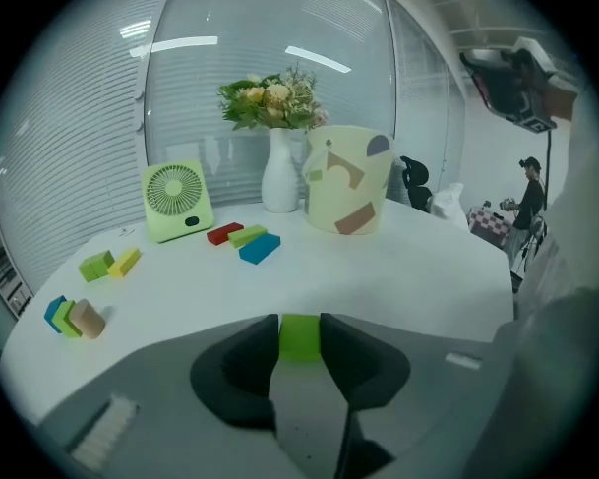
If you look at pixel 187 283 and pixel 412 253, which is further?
pixel 412 253

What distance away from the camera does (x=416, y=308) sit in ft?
0.399

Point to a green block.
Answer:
(301, 336)

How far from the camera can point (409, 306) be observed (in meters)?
0.125

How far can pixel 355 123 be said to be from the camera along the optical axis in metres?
0.527

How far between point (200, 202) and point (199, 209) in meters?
0.017

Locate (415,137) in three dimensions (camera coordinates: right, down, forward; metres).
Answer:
(0.763, -0.682, 0.718)

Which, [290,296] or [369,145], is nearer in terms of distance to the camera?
[290,296]

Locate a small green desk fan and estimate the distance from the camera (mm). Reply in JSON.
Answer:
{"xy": [175, 201], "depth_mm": 235}

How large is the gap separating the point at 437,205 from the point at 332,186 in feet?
2.209

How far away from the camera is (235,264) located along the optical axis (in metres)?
0.184

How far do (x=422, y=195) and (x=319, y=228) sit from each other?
839mm

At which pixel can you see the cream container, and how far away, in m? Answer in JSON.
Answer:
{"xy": [346, 180], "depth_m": 0.226}

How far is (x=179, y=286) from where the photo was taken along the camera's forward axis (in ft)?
0.456

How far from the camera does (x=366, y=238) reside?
259mm

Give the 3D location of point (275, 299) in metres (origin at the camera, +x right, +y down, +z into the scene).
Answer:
(-0.023, 0.058, 0.137)

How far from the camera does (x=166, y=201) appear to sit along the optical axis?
0.739 feet

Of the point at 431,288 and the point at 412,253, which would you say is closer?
the point at 431,288

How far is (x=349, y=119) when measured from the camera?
508 mm

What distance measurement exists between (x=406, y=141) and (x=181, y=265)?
1.164m
